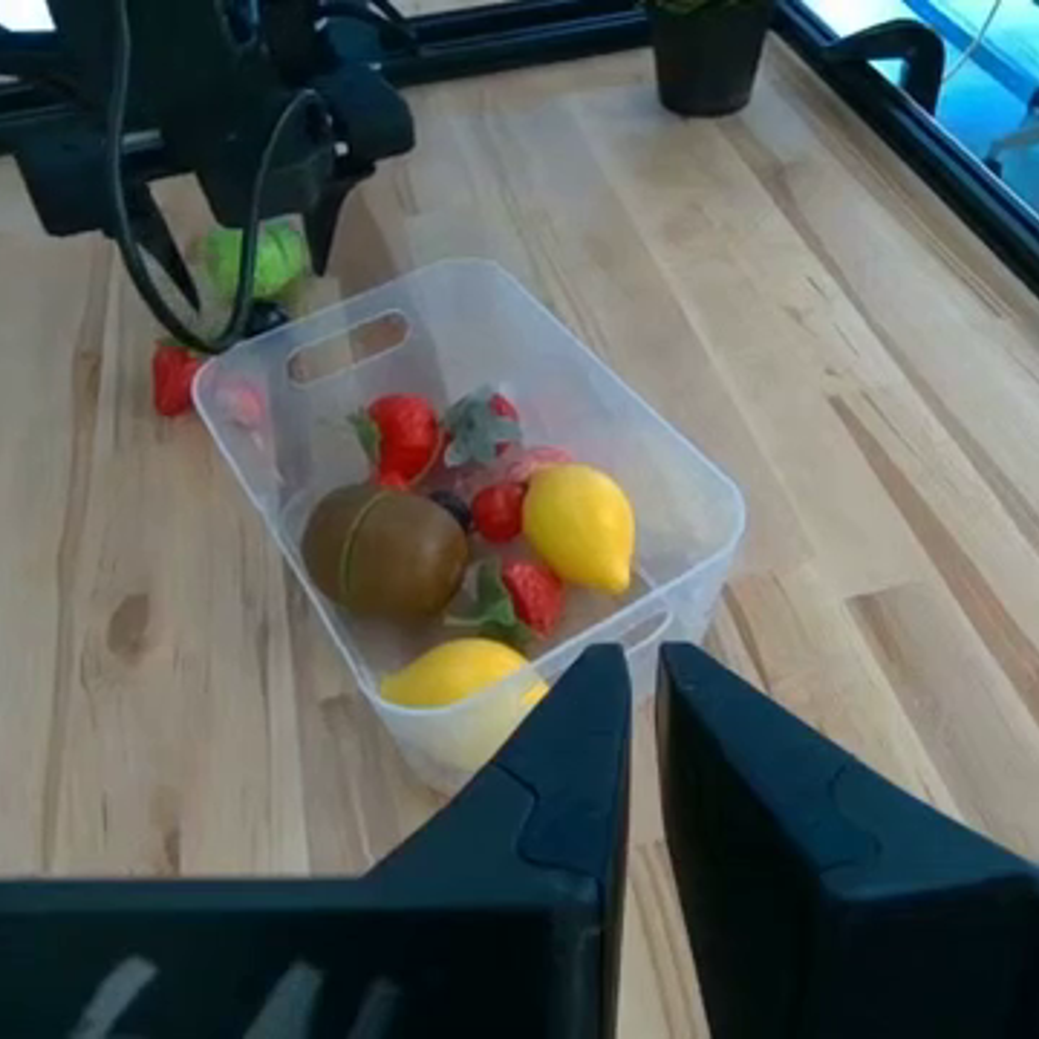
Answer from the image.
Q1. How far should the jaws open to grab the brown kiwi-like fruit? A rough figure will do.
A1. It's about 7 centimetres across.

Q2. Looking at this photo, what's the depth of the brown kiwi-like fruit? A rough figure will do.
A2. It's about 35 centimetres away.

